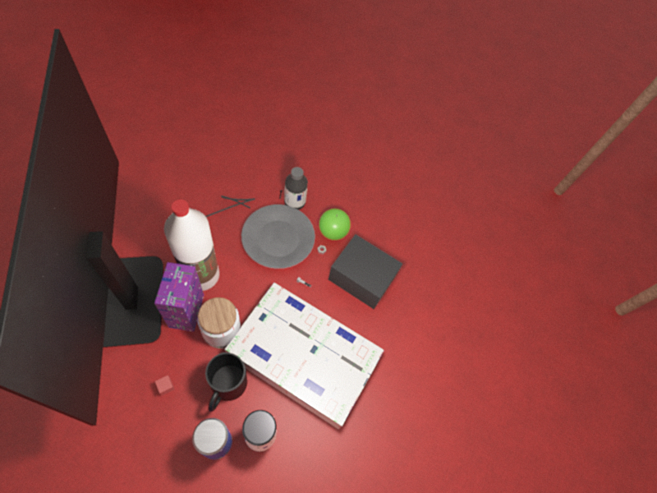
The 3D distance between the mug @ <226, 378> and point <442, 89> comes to 112.6cm.
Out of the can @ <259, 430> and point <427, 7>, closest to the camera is the can @ <259, 430>.
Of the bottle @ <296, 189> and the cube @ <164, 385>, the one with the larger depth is the bottle.
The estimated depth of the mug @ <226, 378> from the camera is 106.5cm.
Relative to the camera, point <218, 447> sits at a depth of 89.1cm.
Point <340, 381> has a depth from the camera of 103.5cm.
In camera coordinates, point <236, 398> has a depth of 104.6cm.
